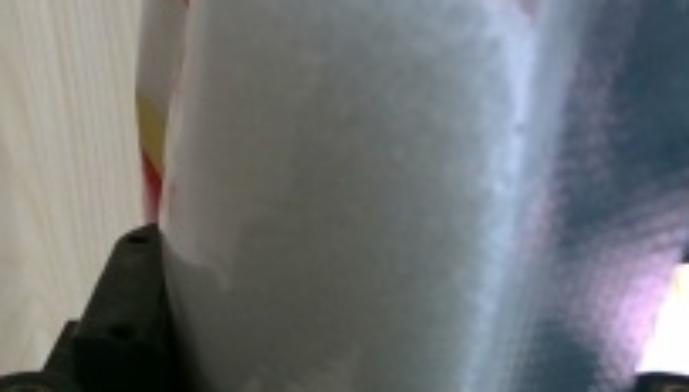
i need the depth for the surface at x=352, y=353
6.6 cm
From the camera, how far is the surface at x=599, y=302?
6.4 cm
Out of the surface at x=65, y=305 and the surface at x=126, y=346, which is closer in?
the surface at x=126, y=346
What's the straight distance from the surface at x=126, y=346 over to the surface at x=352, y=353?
2.4 cm
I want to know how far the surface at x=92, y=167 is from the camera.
29.0 cm
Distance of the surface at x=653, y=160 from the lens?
6.1 cm
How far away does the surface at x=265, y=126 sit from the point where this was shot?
6.5 cm
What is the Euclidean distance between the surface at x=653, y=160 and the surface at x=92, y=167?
26.1 cm
